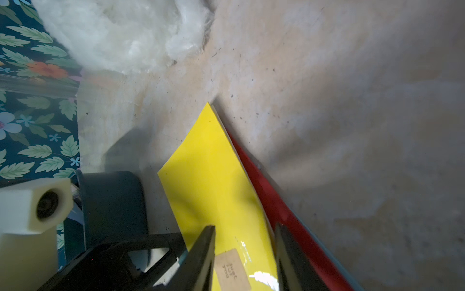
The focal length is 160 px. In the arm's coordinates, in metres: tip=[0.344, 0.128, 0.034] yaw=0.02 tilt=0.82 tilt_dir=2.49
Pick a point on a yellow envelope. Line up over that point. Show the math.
Yellow envelope: pixel (205, 182)
Where the gripper would land: (258, 223)
Gap right in the image: about -0.051 m
Gap up in the image: about 0.018 m
Image right, in the arm's axes = (cos(yaw), sin(yaw)) = (cos(0.02), sin(0.02)) = (1.000, 0.020)
Image up, in the arm's axes = (-sin(yaw), cos(yaw)) = (-0.020, 1.000)
Move = gap right * image right + gap up * image up = -0.051 * (1.000, 0.020) + 0.018 * (-0.020, 1.000) = (-0.051, 0.017) m
Target = tip + move = (0.344, 0.128) + (-0.051, 0.017) = (0.293, 0.145) m
Length of the move = sqrt((-0.051)^2 + 0.017^2) = 0.054 m
Lined up to begin with (within 0.02 m)? 0.054 >= 0.02, so no
